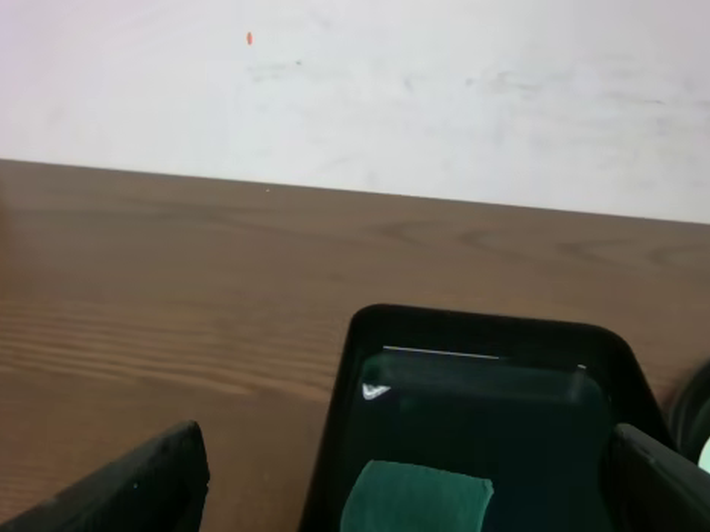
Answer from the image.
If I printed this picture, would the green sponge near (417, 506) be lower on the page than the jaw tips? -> Yes.
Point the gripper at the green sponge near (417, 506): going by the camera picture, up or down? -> Down, in the camera frame.
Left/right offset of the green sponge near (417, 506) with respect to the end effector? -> Roughly 0.6cm to the right.
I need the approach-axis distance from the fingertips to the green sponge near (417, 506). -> The green sponge near (417, 506): 8.8cm.
